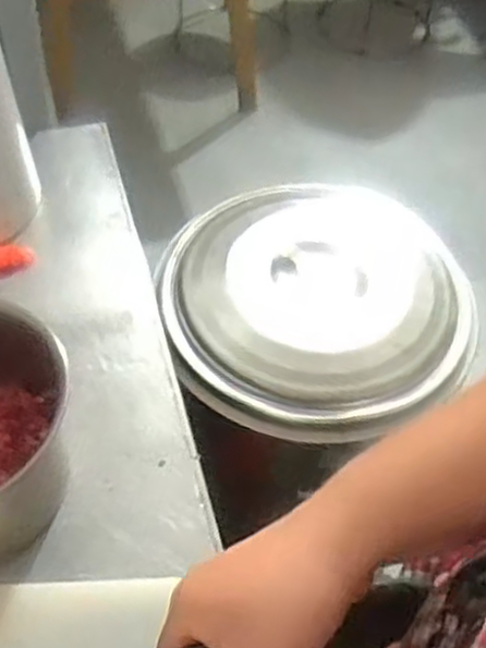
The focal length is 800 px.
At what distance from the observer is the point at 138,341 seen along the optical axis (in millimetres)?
721

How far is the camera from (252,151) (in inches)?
81.60

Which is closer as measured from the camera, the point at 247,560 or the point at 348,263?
the point at 247,560

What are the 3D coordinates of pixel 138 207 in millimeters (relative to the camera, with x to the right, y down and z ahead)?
(-261, -297, 2036)

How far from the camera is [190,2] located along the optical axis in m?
2.401

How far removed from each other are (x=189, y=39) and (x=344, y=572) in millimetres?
2346

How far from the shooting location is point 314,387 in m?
0.864

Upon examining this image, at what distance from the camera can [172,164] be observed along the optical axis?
209.7 cm

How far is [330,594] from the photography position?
35.9 cm

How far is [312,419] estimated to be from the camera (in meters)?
0.860

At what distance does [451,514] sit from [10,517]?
33.9 cm

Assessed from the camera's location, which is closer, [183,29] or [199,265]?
[199,265]

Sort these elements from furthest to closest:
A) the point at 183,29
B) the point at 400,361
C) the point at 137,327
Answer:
the point at 183,29 → the point at 400,361 → the point at 137,327

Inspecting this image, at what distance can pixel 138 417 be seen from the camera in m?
0.673

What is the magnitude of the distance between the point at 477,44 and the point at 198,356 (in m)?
2.057

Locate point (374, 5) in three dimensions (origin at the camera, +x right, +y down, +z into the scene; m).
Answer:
(0.457, -1.104, 2.714)

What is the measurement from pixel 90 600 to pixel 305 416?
35.8 cm

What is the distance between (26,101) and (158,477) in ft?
1.521

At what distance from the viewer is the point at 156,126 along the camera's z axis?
2.370 meters

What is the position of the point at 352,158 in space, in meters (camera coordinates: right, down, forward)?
(0.305, -0.460, 2.194)

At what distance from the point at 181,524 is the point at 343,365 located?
315 millimetres

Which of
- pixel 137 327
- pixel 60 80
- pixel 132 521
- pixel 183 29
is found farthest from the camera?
pixel 183 29

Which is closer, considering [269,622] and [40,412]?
[269,622]
